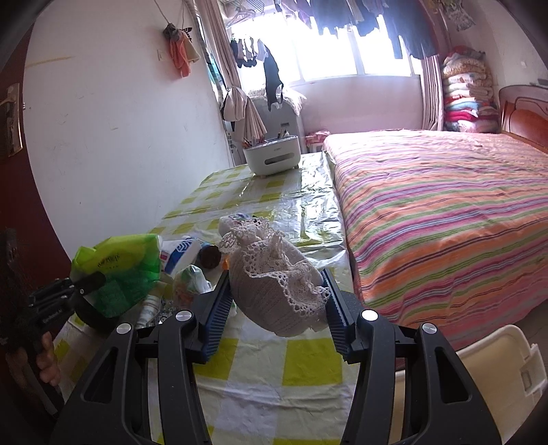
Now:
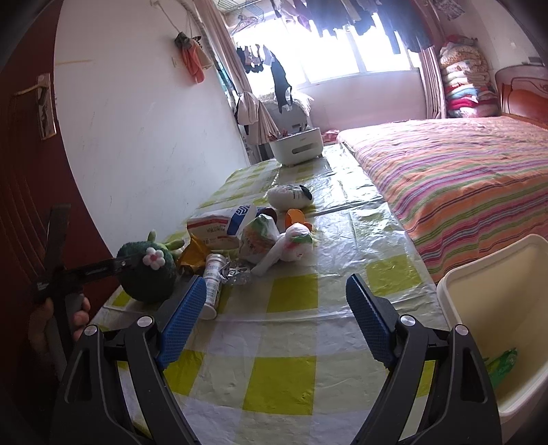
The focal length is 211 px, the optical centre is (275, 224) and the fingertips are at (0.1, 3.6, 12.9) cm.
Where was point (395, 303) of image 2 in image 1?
[302, 398]
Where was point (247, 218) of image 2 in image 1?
[185, 257]
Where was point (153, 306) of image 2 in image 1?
[104, 335]
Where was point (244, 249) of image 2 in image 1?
[175, 298]
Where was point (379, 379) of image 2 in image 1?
out of view
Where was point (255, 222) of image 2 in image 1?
[184, 273]
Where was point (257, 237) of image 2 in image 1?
[184, 290]
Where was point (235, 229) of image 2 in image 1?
[171, 268]
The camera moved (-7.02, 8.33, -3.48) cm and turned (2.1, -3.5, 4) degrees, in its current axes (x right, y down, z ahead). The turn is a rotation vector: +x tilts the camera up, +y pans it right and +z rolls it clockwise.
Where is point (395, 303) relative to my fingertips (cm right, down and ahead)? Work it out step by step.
Match in image 1: (302, 398)
Lens distortion: too large to triangulate
Depth by eye ≈ 16.6 cm
Right of the camera ≈ 11.3 cm
Down from the camera ≈ 7.4 cm
From the fingertips = (right, down, depth) − fingertips = (11.3, 7.4, 16.6) − (0.1, 3.6, 12.9) = (11.2, 3.8, 3.7) cm
Between the fingers? no
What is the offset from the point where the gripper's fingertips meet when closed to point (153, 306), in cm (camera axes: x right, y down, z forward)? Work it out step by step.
Match in image 1: (104, 335)
Lens distortion: too large to triangulate
Depth by eye ≈ 27.3 cm
Right of the camera ≈ -19.2 cm
Down from the camera ≈ 12.9 cm
From the fingertips = (right, down, depth) − fingertips = (-19.2, 12.9, 27.3) − (0.1, 3.6, 12.9) = (-19.3, 9.3, 14.4) cm
Between the fingers? no
